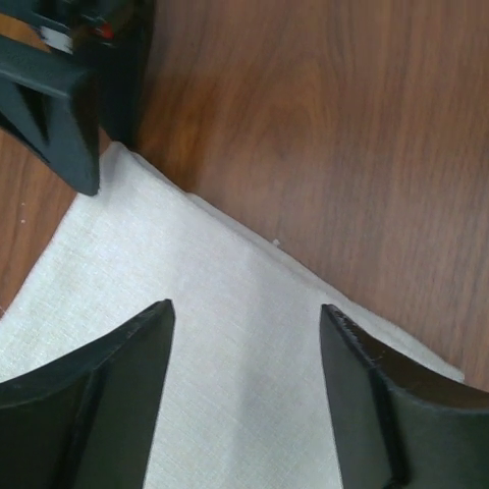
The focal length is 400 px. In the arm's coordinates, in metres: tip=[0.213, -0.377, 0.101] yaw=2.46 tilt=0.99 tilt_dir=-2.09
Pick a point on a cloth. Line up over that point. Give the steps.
Cloth: pixel (243, 422)
Going straight down, the gripper lands at: (280, 308)
Offset right in the image ≈ -0.022 m
Offset up in the image ≈ -0.063 m
Image right, in the arm's axes = (cos(yaw), sin(yaw)) = (cos(2.46), sin(2.46)) = (-0.777, 0.630)
Image up, in the arm's axes = (-sin(yaw), cos(yaw)) = (-0.630, -0.777)
Move = offset right × image right + offset up × image up = -0.022 × (-0.777, 0.630) + (-0.063) × (-0.630, -0.777) = (0.057, 0.035) m
Target = tip + move = (0.213, -0.377) + (0.057, 0.035) = (0.270, -0.342) m
Length of the move = √(0.057² + 0.035²) = 0.067 m
Lined up before the move (within 0.02 m)? 0.067 ≥ 0.02, so no
